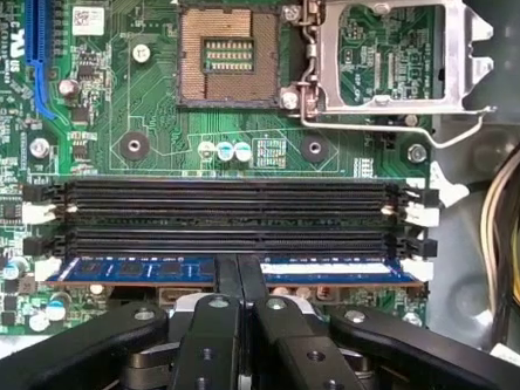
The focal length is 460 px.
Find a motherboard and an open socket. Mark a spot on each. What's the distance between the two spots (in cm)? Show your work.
Motherboard: pixel (135, 110), depth ~ 19.2 cm
Open socket: pixel (226, 54), depth ~ 19.1 cm
Gap in the image plane ~ 4.4 cm
Depth gap = 19.2 - 19.1 = 0.1 cm
Total distance = sqrt(gap in the image plane**2 + depth gap**2) = sqrt(4.4**2 + 0.1**2) = 4.4 cm
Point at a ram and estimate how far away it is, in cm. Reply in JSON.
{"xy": [135, 271], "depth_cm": 17.8}
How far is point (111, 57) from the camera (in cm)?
19.1
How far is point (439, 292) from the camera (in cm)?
20.8
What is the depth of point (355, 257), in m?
0.189
